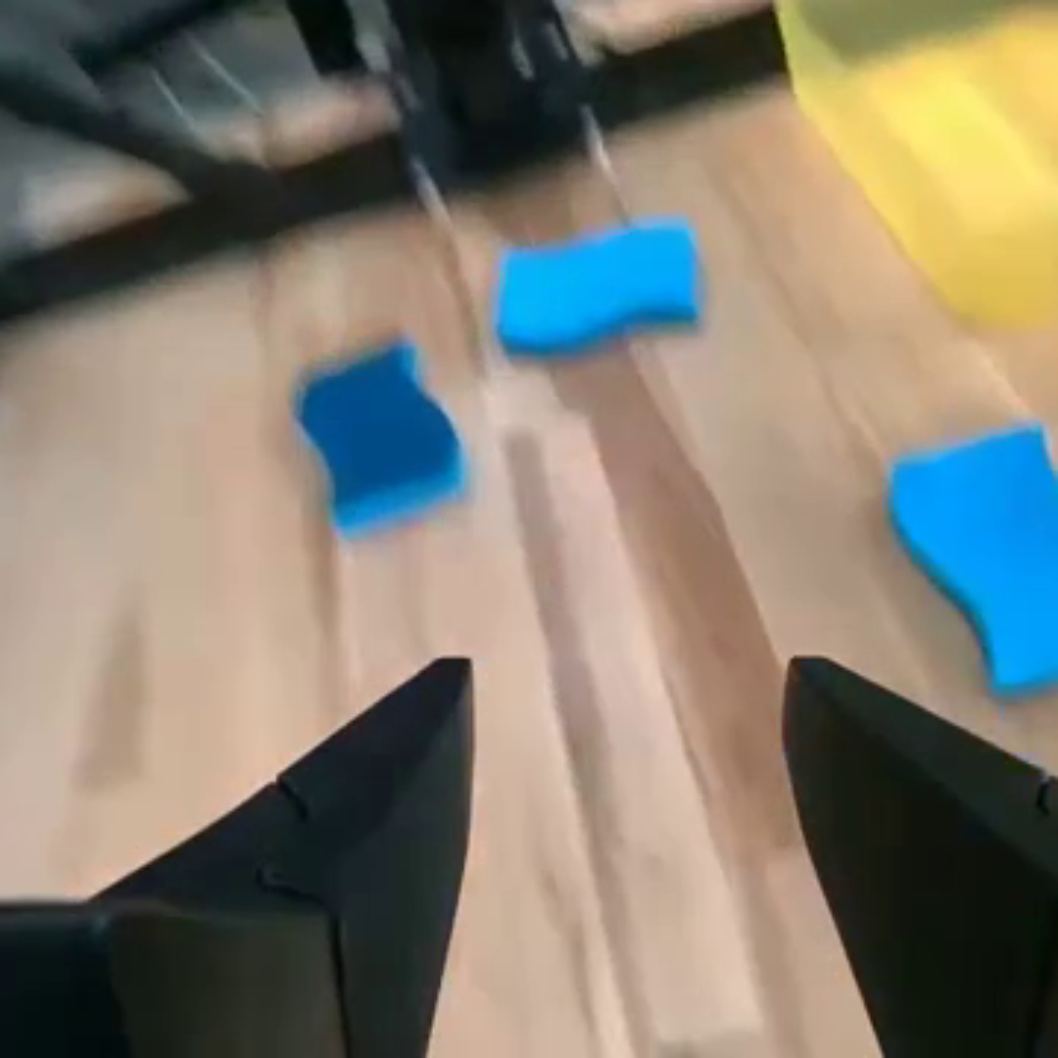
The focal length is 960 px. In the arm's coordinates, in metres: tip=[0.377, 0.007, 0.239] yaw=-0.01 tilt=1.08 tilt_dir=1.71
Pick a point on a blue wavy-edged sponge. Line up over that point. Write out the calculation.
Blue wavy-edged sponge: pixel (1053, 586)
Going straight down, the gripper lands: below the picture
Gap right in the picture ≈ 0.114 m
Gap up in the picture ≈ 0.152 m
Picture right, in the arm's axes = (cos(yaw), sin(yaw)) = (cos(-0.01), sin(-0.01)) = (1.000, -0.010)
Picture up, in the arm's axes = (-sin(yaw), cos(yaw)) = (0.010, 1.000)
Move = gap right × picture right + gap up × picture up = 0.114 × (1.000, -0.010) + 0.152 × (0.010, 1.000) = (0.116, 0.151) m
Goal = tip + move = (0.377, 0.007) + (0.116, 0.151) = (0.493, 0.158) m
Length of the move = √(0.116² + 0.151²) = 0.190 m
Lined up already (within 0.02 m)? 0.190 ≥ 0.02, so no
